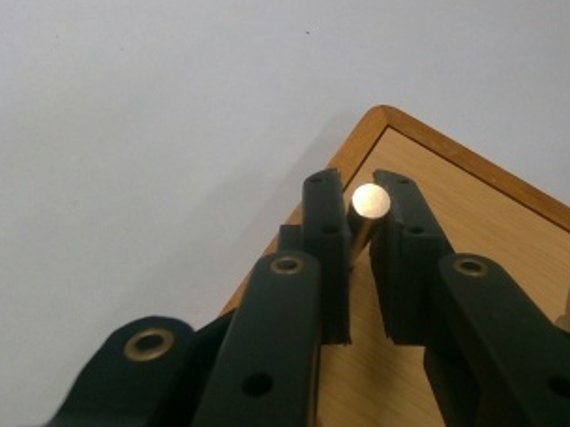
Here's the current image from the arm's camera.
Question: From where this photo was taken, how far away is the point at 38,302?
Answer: about 12.1 cm

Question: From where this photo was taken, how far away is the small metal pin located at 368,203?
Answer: about 9.6 cm

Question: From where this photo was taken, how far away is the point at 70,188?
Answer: about 13.7 cm

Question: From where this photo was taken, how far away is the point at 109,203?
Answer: about 13.6 cm

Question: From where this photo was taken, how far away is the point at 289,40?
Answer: about 17.9 cm

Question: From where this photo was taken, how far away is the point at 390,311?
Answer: about 8.0 cm

